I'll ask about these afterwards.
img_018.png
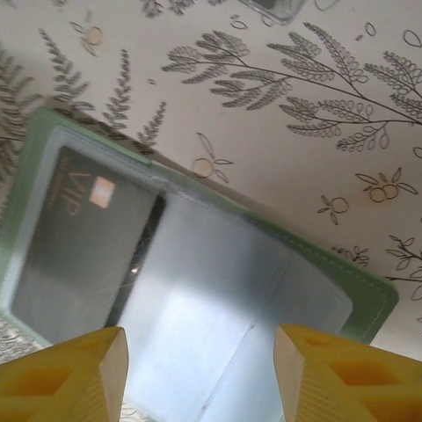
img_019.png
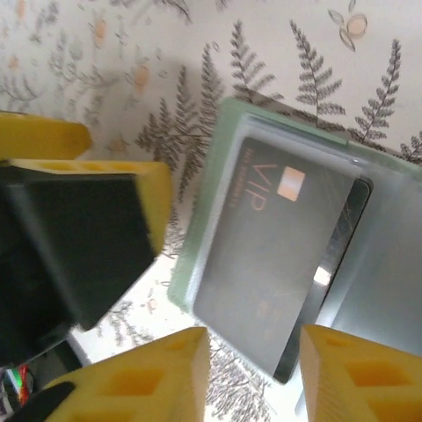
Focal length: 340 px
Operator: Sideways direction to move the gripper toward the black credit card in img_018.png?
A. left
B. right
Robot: A. left
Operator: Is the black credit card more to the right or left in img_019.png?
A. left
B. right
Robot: B. right
